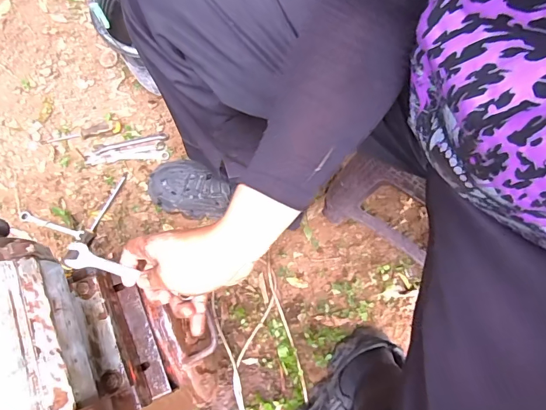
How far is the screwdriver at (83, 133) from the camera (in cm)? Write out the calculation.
Edge pixels: (41, 141), (122, 128)
Real size parallel to the image plane ≈ 19.2 cm
Size in the image = √((122 - 41)² + (141 - 128)²) = 82 px
Focal length ≈ 390 px
Depth = focal length × real size / size in the image = 390 × 19.2 / 82 = 91.3 cm
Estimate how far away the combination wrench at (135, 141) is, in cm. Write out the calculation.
Edge pixels: (92, 151), (168, 135)
Real size parallel to the image plane ≈ 18.0 cm
Size in the image = √((168 - 92)² + (151 - 135)²) = 78 px
Depth = focal length × real size / size in the image = 390 × 18.0 / 78 = 90.0 cm
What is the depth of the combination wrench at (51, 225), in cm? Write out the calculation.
Edge pixels: (19, 214), (81, 236)
Real size parallel to the image plane ≈ 14.5 cm
Size in the image = √((81 - 19)² + (236 - 214)²) = 66 px
Depth = focal length × real size / size in the image = 390 × 14.5 / 66 = 85.7 cm
